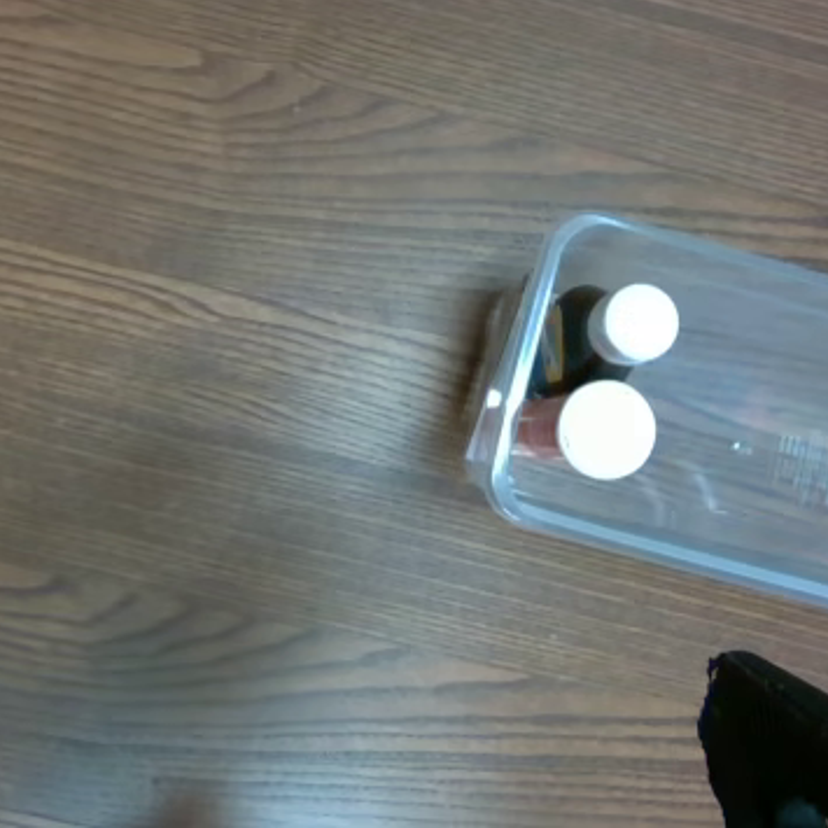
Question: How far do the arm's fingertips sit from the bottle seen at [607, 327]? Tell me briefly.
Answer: About 0.231 meters.

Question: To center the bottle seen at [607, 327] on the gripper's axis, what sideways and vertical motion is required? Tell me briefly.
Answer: Go 0.103 meters to the right and 0.027 meters down.

